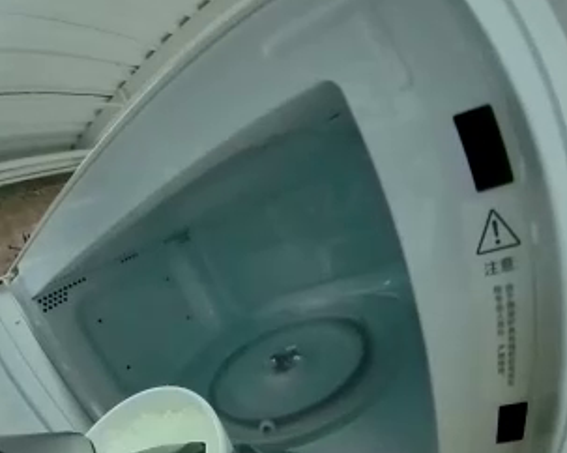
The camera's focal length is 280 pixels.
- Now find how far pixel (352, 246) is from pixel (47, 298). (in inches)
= 13.7
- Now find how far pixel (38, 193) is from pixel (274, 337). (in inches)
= 138.5
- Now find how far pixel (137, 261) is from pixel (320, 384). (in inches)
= 10.3
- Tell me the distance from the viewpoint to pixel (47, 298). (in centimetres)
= 20.8
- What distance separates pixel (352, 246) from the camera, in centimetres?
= 36.3
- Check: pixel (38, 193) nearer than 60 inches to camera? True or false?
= false
